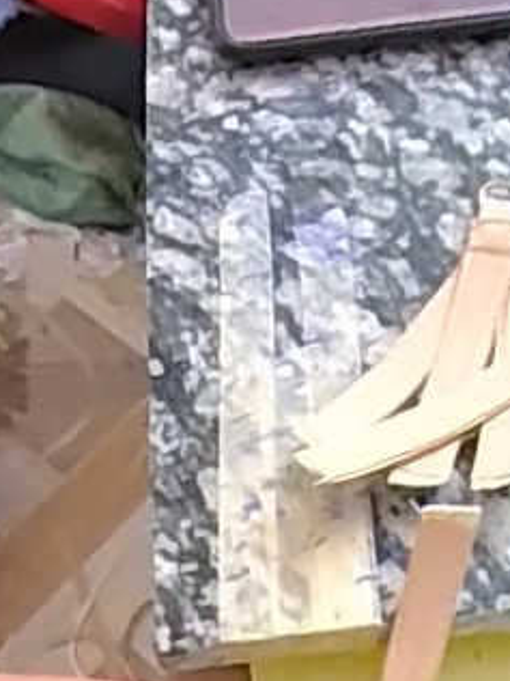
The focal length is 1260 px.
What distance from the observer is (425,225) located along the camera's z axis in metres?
0.36

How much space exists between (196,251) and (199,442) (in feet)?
0.20

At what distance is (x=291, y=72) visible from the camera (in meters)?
0.39

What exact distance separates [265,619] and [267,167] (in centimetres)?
13.8

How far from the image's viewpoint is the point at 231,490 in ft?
1.06

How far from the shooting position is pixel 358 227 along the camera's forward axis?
1.188ft

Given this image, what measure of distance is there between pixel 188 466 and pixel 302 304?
2.23 inches

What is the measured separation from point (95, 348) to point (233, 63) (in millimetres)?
844

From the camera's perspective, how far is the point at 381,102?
1.265ft

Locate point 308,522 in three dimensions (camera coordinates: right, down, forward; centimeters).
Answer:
(1.4, 4.6, 31.7)

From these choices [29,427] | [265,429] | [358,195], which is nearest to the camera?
[265,429]

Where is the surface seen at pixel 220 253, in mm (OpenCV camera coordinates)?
(-10, -25, 360)

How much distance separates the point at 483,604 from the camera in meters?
0.30

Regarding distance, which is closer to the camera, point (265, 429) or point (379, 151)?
point (265, 429)

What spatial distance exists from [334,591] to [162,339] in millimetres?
86

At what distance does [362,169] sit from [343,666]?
14.5 cm

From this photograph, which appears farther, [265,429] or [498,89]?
[498,89]

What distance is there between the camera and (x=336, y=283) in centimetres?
35.3

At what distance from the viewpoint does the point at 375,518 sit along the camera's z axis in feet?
1.04

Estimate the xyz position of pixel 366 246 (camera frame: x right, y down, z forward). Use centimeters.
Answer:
(3.2, -2.7, 35.8)

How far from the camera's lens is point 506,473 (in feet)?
0.97

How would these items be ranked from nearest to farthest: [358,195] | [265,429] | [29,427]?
[265,429] → [358,195] → [29,427]
